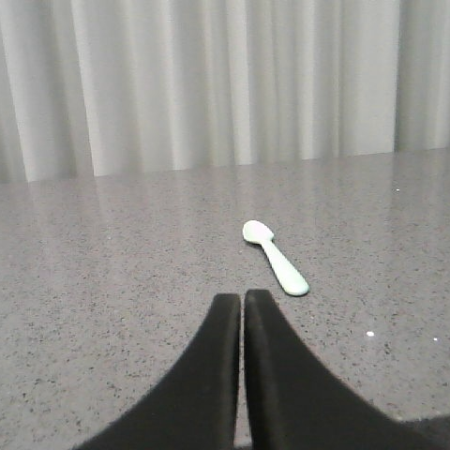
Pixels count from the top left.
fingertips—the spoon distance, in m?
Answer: 0.379
